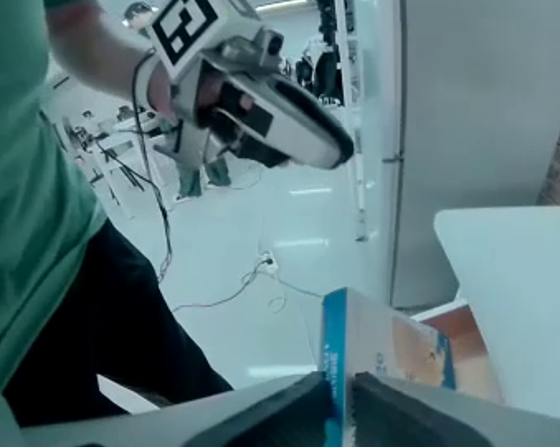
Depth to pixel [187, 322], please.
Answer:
49.2 in
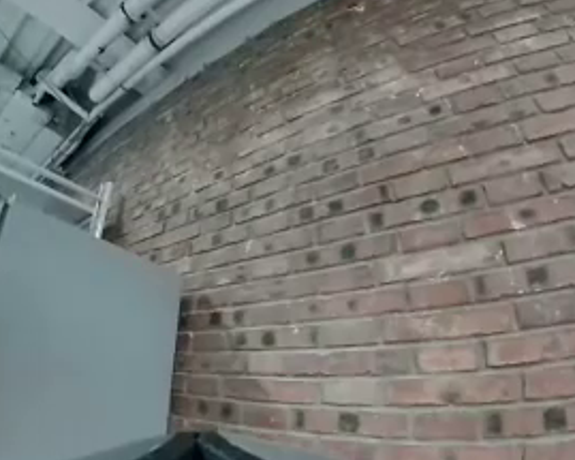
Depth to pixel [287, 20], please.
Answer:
48.7 in
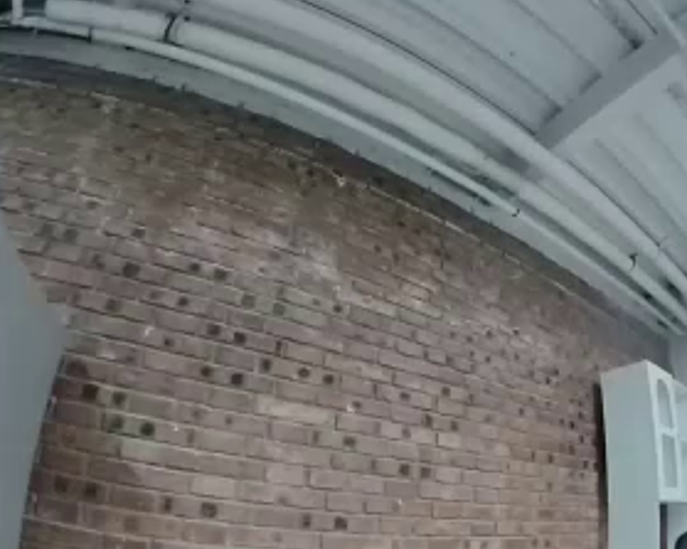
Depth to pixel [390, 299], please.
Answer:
52.0 in
